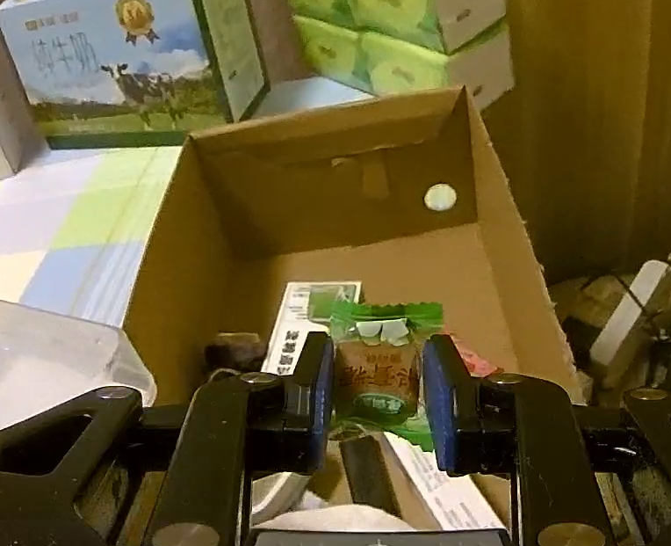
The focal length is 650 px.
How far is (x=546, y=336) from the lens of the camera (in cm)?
30.5

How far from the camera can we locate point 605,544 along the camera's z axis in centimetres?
5.9

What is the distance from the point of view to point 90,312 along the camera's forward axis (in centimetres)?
55.8

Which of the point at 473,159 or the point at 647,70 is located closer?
the point at 473,159

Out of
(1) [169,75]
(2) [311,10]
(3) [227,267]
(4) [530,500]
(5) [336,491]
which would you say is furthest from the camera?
(2) [311,10]

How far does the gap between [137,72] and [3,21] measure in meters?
0.192

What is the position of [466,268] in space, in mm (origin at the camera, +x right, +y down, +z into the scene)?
(102, -3, 508)

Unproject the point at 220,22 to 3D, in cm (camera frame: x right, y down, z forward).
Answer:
(-12.5, -26.2, 65.6)

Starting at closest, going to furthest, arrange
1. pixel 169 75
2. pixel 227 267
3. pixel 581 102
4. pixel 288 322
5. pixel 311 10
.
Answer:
1. pixel 288 322
2. pixel 227 267
3. pixel 169 75
4. pixel 311 10
5. pixel 581 102

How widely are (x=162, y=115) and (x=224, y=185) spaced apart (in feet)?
0.826

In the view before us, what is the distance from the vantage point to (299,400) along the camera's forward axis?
0.340 ft

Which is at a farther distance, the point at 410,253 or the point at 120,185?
the point at 120,185

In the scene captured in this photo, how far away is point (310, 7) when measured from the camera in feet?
2.351

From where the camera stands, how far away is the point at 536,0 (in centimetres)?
71.1

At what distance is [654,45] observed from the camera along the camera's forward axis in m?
0.750

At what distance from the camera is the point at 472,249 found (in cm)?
52.1

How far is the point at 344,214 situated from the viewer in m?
0.529

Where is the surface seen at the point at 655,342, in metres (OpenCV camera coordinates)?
(0.407, 0.098, 0.774)

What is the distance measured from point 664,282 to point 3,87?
0.873m

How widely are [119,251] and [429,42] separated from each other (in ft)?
1.179

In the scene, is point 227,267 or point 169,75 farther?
point 169,75

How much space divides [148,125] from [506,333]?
479mm

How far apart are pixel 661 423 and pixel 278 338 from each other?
0.381 m
